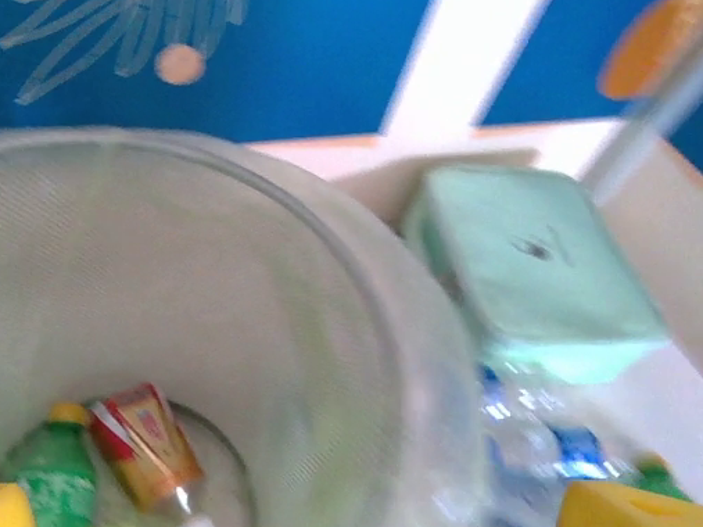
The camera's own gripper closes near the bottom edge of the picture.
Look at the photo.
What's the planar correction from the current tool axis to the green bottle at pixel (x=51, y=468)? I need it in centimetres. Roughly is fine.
left 17 cm and down 21 cm

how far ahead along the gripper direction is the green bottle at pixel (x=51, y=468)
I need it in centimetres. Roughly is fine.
approx. 24 cm

